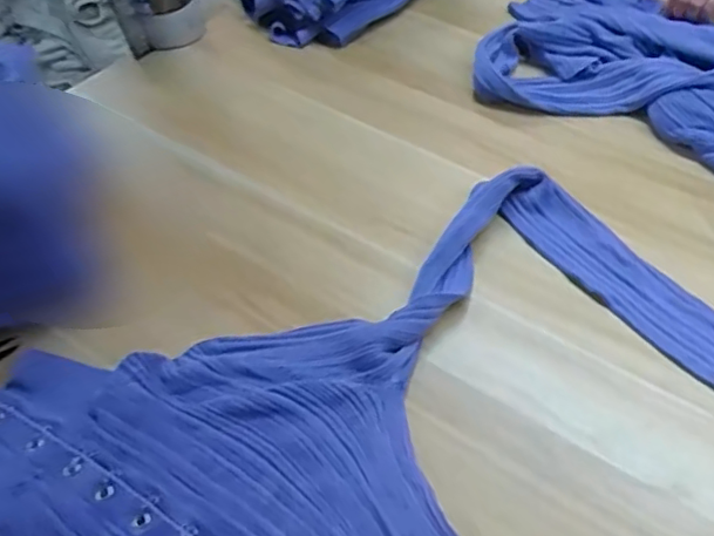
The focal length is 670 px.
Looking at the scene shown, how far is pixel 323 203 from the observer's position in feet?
2.291

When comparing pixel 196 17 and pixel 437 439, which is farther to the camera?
pixel 196 17

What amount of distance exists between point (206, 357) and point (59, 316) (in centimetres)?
13.2

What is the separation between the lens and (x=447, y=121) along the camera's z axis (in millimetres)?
731

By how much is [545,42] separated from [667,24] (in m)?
0.154

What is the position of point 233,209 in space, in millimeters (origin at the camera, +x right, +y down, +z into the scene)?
(-115, -59, 692)

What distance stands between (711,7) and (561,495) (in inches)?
25.52

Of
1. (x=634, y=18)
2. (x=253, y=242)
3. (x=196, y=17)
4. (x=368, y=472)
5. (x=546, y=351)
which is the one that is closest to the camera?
(x=368, y=472)

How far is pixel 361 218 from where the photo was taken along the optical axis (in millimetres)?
666

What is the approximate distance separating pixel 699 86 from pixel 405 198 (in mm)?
338

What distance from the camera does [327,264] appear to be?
63.9cm

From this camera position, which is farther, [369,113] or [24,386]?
[369,113]

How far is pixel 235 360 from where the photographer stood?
56.5 cm

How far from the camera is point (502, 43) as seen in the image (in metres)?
0.786

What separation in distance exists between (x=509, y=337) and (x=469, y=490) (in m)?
0.137

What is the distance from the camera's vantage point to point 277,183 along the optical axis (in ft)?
2.381

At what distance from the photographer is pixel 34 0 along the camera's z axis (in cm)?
188.6

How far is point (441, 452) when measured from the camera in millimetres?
502

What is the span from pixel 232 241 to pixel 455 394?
262mm

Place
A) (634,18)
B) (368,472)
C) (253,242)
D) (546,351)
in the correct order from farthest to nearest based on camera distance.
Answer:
1. (634,18)
2. (253,242)
3. (546,351)
4. (368,472)

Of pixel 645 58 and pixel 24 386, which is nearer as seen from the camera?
pixel 24 386

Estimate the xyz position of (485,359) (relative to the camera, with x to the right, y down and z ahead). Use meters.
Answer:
(0.109, 0.076, 0.552)

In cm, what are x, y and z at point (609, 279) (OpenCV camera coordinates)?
(22.5, 1.1, 56.7)
